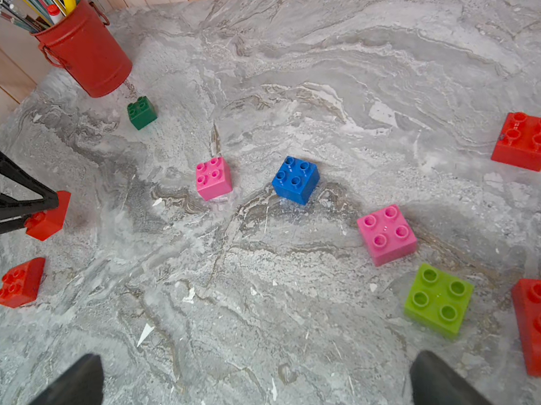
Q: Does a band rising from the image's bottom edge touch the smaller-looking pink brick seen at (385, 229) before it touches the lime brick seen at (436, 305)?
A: No
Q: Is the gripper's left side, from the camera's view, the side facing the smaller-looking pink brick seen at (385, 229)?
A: No
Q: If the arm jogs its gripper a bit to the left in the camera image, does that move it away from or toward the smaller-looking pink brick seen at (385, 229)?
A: Away from
